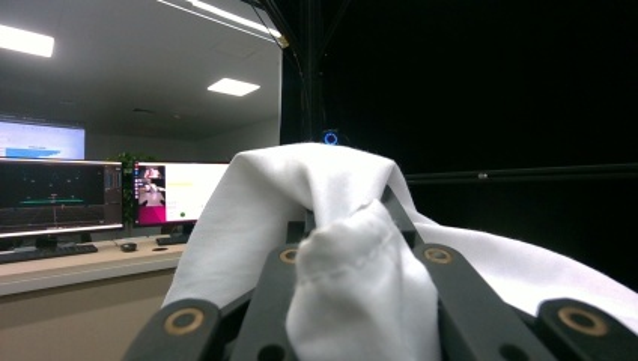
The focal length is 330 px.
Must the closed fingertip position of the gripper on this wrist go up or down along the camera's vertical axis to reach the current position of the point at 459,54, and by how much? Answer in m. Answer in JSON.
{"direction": "up", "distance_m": 0.429}

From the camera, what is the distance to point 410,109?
1221 millimetres

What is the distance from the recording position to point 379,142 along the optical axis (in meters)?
1.319

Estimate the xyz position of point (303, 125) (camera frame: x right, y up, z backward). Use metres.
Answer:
(-0.071, 0.254, -1.494)

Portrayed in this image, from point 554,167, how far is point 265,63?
3684 mm

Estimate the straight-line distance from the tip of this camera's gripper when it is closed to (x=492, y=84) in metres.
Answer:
1.097

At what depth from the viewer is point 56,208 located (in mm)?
1523

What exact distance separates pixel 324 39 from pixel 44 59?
12.973ft

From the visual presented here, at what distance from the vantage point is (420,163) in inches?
47.34

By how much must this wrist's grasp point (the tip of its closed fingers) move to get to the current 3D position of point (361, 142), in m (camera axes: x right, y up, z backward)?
(0.173, 0.172, -1.268)

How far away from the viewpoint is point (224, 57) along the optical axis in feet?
12.600

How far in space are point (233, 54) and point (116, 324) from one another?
10.591 ft

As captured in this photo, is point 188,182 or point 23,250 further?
point 188,182

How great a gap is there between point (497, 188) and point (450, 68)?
43.2 centimetres

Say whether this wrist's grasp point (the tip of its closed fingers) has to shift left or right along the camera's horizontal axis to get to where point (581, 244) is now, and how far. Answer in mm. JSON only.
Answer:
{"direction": "right", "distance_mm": 706}

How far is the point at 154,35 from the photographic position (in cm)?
333.3

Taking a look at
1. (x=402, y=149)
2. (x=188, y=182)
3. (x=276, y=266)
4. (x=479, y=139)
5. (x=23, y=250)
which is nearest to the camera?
(x=276, y=266)

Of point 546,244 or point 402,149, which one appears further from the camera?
point 402,149

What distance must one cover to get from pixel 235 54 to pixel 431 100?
3198 mm

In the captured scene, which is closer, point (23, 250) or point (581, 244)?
point (581, 244)

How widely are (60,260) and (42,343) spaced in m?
0.306

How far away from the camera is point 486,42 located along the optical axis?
3.362 ft

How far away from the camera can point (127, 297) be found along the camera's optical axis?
4.379ft

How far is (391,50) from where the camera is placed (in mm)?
1258

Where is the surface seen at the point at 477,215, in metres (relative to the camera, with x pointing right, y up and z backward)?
(0.522, -0.114, -1.067)

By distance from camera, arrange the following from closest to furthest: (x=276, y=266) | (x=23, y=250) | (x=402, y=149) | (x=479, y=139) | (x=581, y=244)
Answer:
(x=276, y=266) < (x=581, y=244) < (x=479, y=139) < (x=402, y=149) < (x=23, y=250)

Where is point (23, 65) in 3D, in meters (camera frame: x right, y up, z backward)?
(-3.494, 1.370, -3.838)
